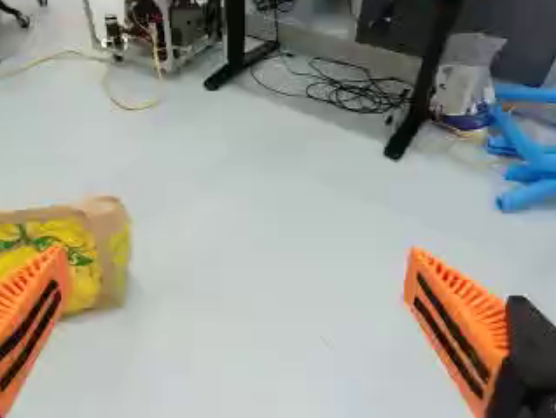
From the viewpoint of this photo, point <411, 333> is 1.07 m away.
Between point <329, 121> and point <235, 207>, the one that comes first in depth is point <235, 207>.
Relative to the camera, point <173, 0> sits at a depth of 1.64 m.
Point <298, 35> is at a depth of 2.01 m.
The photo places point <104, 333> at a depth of 1.02 m.
